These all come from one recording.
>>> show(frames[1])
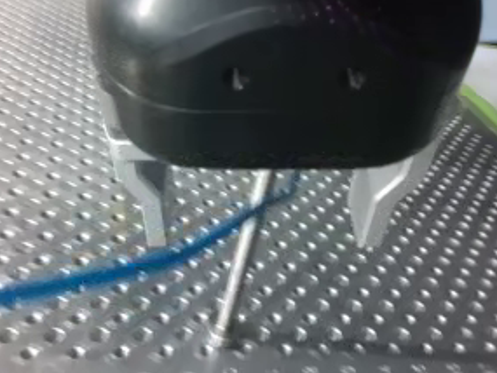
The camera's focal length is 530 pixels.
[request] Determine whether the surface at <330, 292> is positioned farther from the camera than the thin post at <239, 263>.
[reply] yes
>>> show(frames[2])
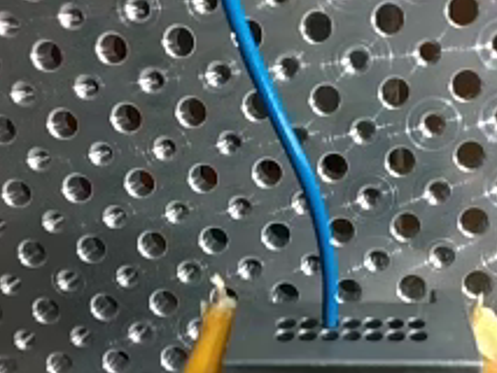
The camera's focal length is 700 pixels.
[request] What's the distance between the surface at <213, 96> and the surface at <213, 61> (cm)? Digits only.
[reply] 1.0
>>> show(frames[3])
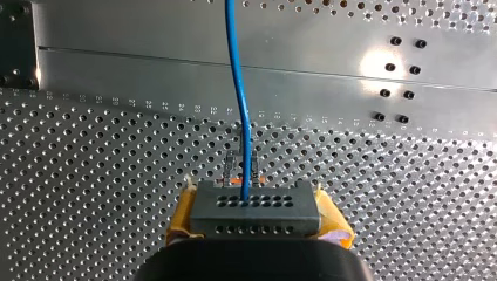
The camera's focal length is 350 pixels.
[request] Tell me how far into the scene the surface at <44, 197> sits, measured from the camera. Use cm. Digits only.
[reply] 47.0
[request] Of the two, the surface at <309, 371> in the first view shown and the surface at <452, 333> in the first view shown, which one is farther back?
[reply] surface at <452, 333> in the first view shown
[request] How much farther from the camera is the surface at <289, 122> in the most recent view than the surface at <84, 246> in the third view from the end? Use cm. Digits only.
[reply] 15.4
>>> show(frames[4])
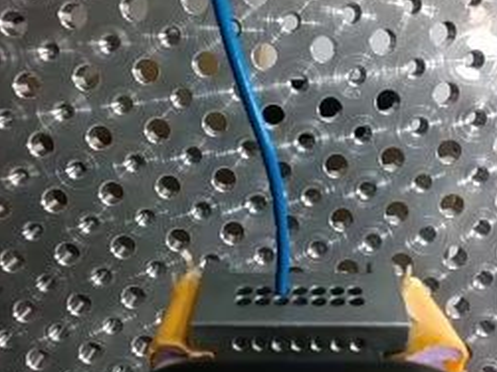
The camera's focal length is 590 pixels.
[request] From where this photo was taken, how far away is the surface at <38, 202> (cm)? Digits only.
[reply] 21.7
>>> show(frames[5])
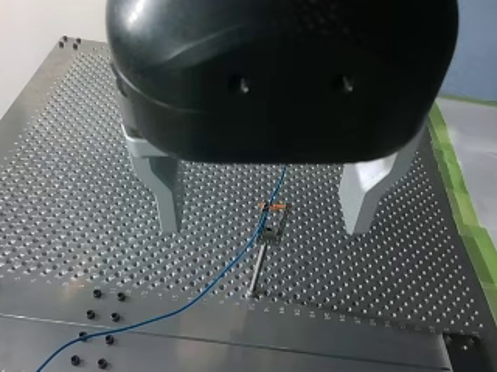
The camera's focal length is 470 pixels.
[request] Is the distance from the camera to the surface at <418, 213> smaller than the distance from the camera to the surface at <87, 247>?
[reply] no
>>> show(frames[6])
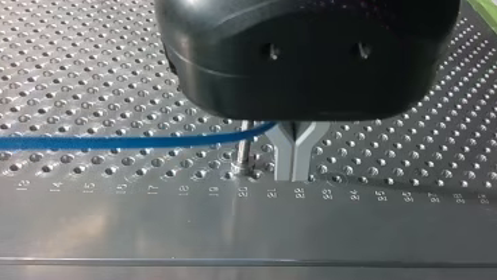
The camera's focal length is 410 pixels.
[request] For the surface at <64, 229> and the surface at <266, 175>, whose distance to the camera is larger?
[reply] surface at <266, 175>
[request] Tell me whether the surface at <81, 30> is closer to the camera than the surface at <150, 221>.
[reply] no
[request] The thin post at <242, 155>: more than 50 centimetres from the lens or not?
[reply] no
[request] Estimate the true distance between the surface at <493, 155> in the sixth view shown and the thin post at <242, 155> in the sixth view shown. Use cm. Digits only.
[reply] 21.6
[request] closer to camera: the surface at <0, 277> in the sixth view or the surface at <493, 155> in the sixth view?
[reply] surface at <0, 277> in the sixth view
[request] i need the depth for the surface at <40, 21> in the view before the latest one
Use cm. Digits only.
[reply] 152.4
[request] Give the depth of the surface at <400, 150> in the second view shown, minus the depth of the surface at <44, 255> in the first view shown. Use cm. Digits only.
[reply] -7.2
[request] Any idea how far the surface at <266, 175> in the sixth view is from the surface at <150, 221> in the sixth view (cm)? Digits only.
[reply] 8.7
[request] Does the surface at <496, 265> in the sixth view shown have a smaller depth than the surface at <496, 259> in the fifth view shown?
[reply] yes
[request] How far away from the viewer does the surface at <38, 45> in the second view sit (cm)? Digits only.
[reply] 22.0
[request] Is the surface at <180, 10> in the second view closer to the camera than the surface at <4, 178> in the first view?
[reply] yes
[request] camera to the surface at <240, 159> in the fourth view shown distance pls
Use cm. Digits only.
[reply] 21.1
